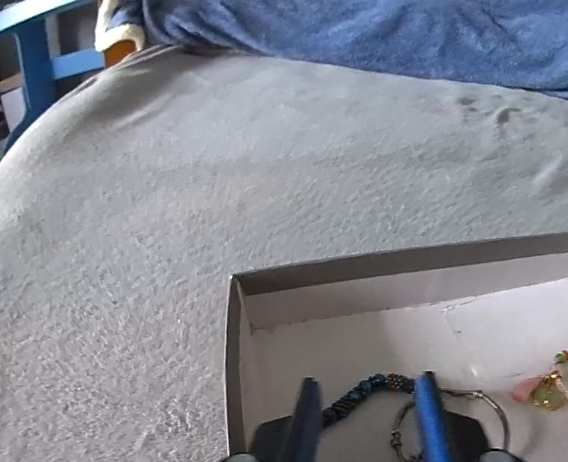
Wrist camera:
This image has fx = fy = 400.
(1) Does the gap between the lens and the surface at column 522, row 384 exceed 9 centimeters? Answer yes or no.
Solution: Yes.
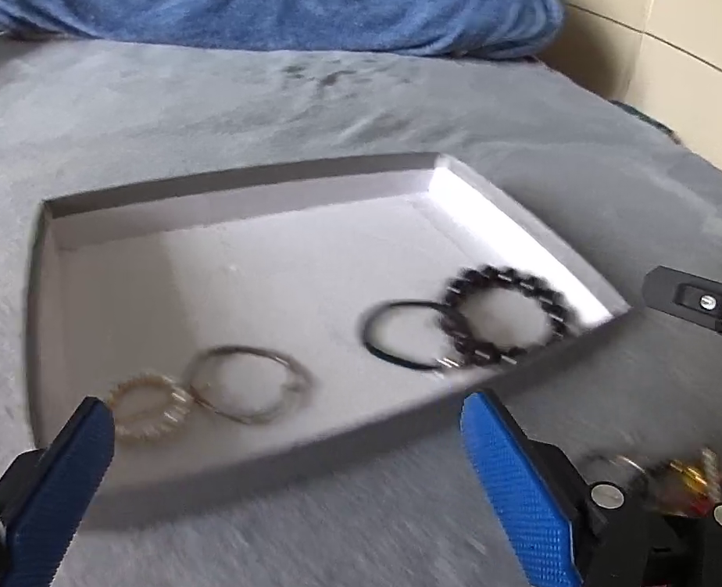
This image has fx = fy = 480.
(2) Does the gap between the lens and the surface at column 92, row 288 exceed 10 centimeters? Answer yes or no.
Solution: Yes.
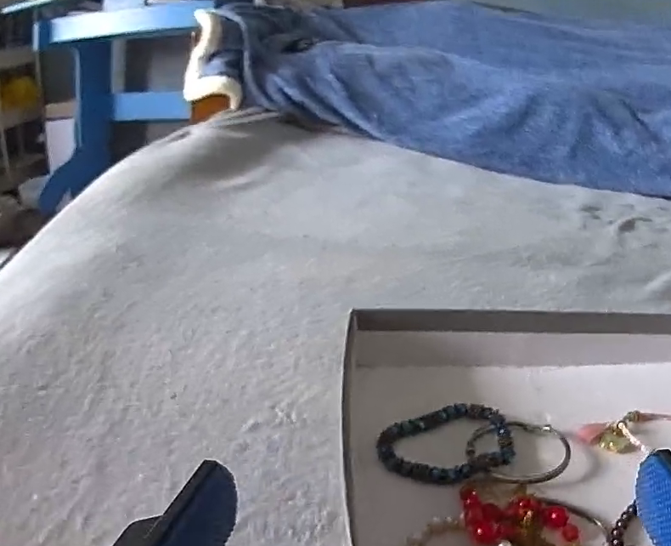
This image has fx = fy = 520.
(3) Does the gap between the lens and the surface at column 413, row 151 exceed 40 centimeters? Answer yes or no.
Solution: Yes.
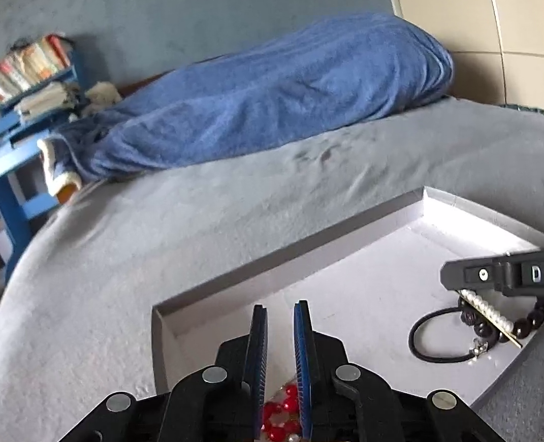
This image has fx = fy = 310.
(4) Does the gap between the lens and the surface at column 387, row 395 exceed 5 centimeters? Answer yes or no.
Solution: Yes.
